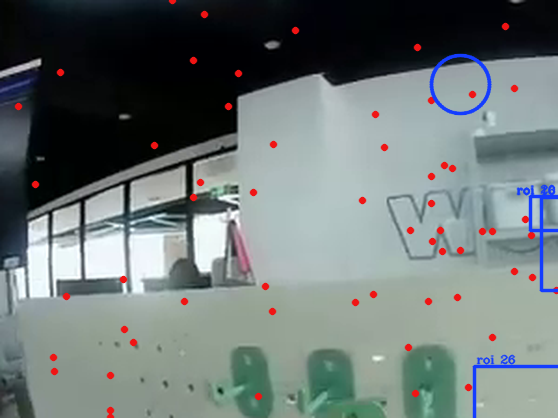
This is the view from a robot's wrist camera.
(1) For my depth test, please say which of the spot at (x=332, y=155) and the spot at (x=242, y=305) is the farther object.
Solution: The spot at (x=332, y=155)
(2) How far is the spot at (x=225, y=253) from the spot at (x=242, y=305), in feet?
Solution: 8.7 feet
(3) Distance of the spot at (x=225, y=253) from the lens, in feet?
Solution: 9.3 feet
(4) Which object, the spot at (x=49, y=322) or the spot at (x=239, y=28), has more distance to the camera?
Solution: The spot at (x=239, y=28)
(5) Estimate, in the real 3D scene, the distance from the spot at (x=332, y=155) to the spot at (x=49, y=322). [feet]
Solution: 8.5 feet
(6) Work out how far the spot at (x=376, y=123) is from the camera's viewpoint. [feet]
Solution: 9.3 feet
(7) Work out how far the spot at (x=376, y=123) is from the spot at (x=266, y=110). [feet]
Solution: 2.8 feet
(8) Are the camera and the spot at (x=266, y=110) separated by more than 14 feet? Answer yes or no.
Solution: No
